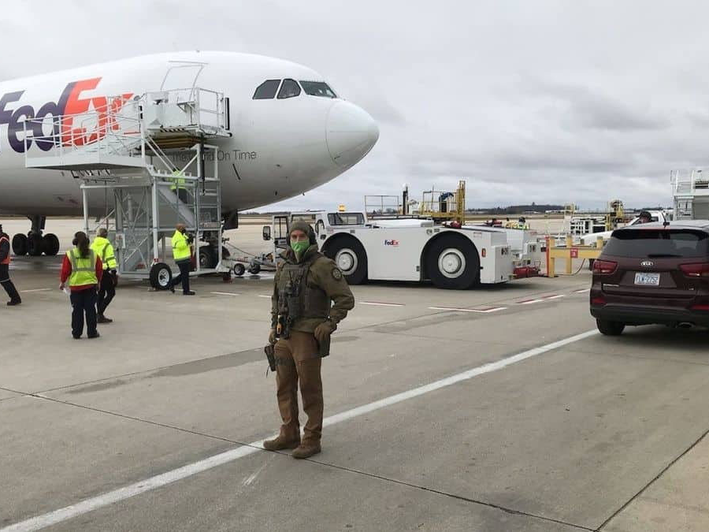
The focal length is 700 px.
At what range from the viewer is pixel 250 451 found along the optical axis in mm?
4878

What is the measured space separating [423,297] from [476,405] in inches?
324

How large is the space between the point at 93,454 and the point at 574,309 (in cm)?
975

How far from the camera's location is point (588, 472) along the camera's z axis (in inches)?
179

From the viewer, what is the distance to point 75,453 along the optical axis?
4.75 m

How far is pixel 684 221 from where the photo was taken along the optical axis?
378 inches

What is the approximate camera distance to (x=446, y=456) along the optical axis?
4809 millimetres

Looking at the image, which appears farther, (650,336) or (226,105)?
(226,105)

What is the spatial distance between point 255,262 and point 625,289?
36.5 ft

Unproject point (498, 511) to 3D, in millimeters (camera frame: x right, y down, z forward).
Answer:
(791, 1353, 3939)

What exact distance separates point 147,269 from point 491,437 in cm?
1258

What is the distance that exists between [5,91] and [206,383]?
1619cm

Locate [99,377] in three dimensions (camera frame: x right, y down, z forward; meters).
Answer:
(-2.62, 1.14, 7.10)

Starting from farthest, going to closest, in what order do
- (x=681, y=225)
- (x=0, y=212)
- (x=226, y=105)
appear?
(x=0, y=212) → (x=226, y=105) → (x=681, y=225)

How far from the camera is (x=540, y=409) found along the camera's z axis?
19.7ft

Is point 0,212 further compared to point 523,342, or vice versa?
point 0,212

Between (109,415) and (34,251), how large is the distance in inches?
897

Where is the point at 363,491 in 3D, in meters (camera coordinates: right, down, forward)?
(0.05, 1.35, 4.21)

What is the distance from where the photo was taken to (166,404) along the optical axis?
6.06 meters

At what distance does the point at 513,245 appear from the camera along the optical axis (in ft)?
54.3

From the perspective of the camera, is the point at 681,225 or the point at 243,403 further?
the point at 681,225

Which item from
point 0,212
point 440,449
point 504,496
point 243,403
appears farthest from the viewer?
point 0,212

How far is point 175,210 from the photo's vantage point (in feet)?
52.0
